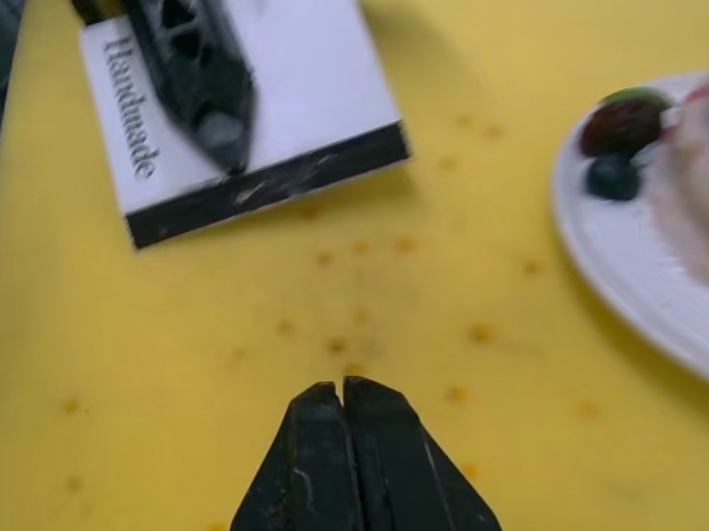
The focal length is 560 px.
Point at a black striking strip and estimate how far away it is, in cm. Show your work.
Position in the image: (266, 185)
Endpoints: (131, 231), (404, 140)
Apparent size = sqrt((404 - 131)^2 + (231 - 140)^2) = 288 px
Physical size ≈ 8.1 cm
Distance from the camera = focal length * physical size / apparent size = 560 * 8.1 / 288 = 15.8 cm
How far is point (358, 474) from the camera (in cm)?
7.0
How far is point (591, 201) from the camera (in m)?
0.143
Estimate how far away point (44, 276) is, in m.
0.154
